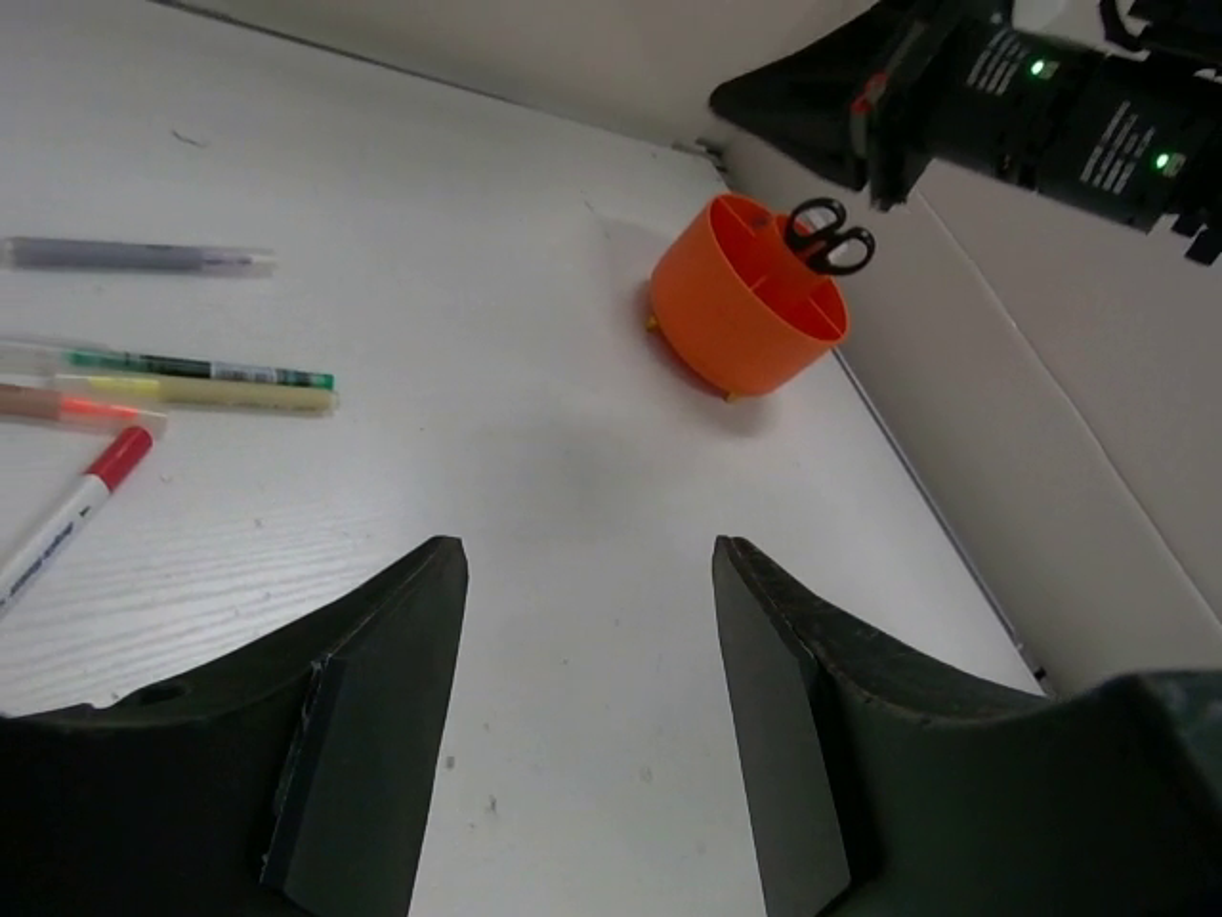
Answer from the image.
The width across the organiser works out to 0.11 m.
As the crow flies, the pens at pixel (191, 386) to the organiser at pixel (736, 316) is 0.35 m.
